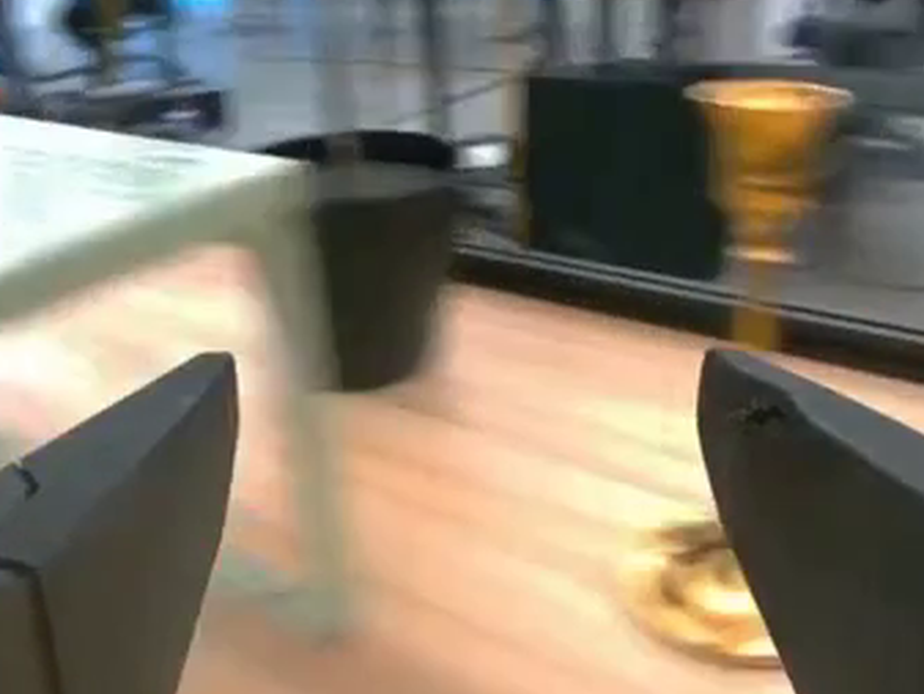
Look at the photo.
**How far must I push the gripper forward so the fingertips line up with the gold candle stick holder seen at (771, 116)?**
0.120m

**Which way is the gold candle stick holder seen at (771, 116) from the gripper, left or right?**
right

